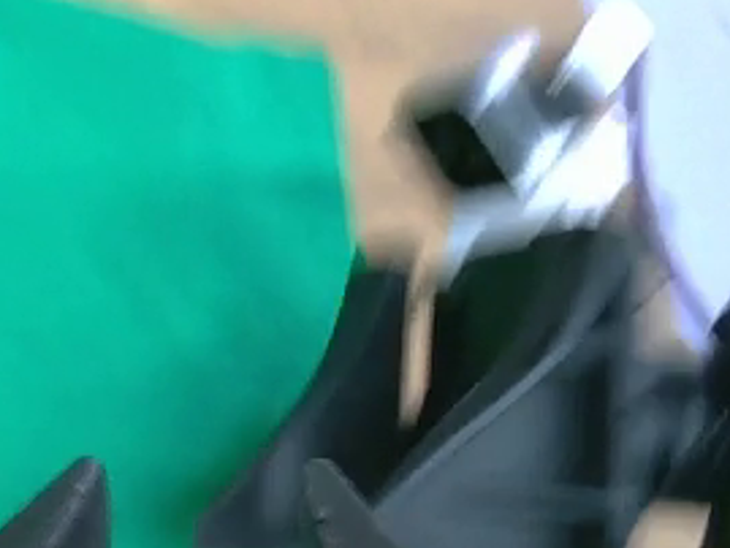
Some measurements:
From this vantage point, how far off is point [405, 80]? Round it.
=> about 55 cm
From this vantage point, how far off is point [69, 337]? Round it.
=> about 33 cm
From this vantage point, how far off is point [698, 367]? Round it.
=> about 34 cm
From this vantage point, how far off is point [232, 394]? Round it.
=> about 38 cm
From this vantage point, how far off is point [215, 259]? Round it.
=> about 39 cm
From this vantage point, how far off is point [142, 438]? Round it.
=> about 34 cm
